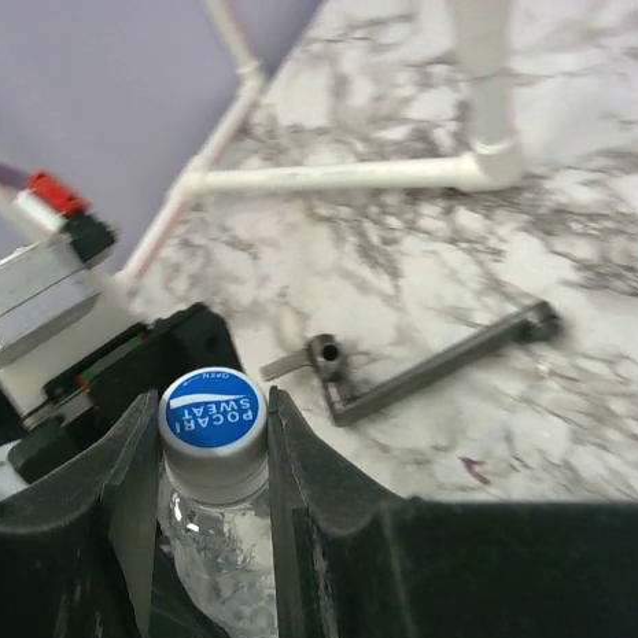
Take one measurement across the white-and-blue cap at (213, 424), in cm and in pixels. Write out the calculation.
True span ~ 3.4 cm
Edge pixels: (213, 368), (213, 504)
Span in pixels = 504 - 368 = 136 px
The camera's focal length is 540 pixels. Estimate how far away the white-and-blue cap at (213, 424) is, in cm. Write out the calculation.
Depth = focal length * true span / span in pixels = 540 * 3.4 / 136 = 13.5 cm
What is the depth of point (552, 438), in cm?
37.2
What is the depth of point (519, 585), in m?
0.030
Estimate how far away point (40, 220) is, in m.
0.180
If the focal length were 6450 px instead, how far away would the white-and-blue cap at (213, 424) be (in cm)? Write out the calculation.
Depth = focal length * true span / span in pixels = 6450 * 3.4 / 136 = 161.2 cm
